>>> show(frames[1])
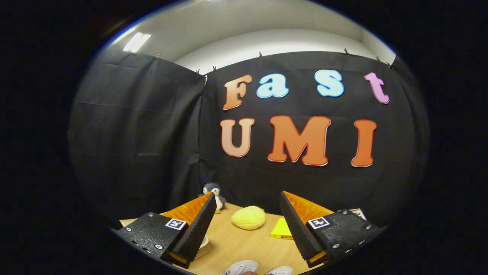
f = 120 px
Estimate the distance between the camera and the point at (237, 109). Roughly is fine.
Somewhere near 923 millimetres.
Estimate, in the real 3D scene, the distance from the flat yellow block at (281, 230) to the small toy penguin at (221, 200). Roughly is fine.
My estimate is 393 millimetres.
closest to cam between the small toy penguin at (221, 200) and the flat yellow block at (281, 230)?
Going with the flat yellow block.
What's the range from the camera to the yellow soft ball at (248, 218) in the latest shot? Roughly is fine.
It's about 465 millimetres away.
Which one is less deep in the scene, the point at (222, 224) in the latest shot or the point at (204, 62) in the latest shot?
The point at (222, 224) in the latest shot is closer to the camera.
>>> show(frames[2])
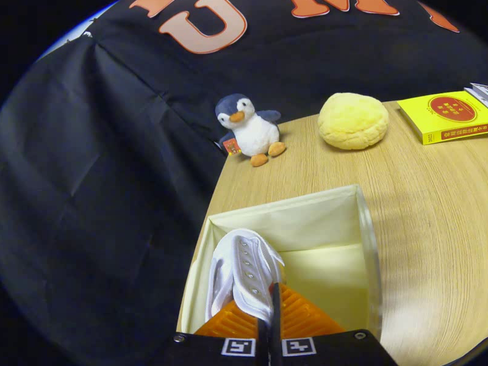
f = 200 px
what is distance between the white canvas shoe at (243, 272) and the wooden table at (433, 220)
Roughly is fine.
Close to 325 millimetres.
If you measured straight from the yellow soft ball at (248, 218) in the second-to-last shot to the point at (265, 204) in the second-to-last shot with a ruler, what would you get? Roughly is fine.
322 millimetres
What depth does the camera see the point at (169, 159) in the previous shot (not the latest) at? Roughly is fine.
Estimated at 925 millimetres.
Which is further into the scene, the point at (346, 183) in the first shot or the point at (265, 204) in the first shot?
The farther one is the point at (265, 204) in the first shot.
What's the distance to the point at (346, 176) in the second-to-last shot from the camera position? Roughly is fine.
It's 506 millimetres away.
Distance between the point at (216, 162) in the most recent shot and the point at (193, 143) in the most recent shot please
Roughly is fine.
Just about 175 millimetres.
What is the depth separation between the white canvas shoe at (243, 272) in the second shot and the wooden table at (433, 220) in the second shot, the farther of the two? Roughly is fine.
Around 92 millimetres deeper.
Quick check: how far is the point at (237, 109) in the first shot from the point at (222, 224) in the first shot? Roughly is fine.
Roughly 884 millimetres in a straight line.
